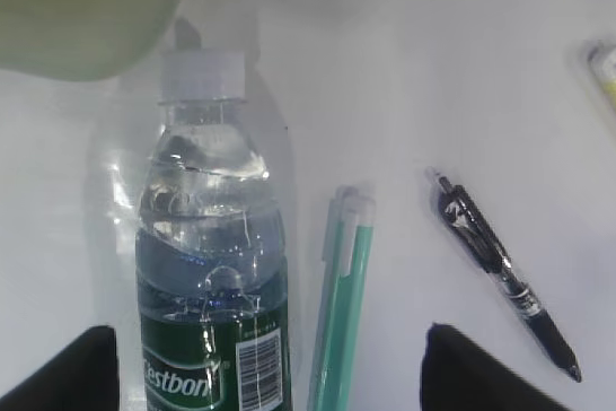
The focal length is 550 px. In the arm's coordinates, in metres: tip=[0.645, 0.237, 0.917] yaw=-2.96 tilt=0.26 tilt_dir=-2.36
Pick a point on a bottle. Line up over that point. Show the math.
Bottle: pixel (216, 341)
Where the gripper would land: (219, 260)
Offset right in the image ≈ -0.002 m
Offset up in the image ≈ -0.028 m
Image right, in the arm's axes = (cos(yaw), sin(yaw)) = (cos(-2.96), sin(-2.96)) = (-0.984, -0.181)
Image up, in the arm's axes = (-sin(yaw), cos(yaw)) = (0.181, -0.984)
Move = offset right × image right + offset up × image up = -0.002 × (-0.984, -0.181) + (-0.028) × (0.181, -0.984) = (-0.003, 0.028) m
New position = tip + move = (0.645, 0.237) + (-0.003, 0.028) = (0.642, 0.265) m
Distance to move = √((-0.003)² + 0.028²) = 0.028 m
Already lined up (within 0.02 m)? 0.028 ≥ 0.02, so no
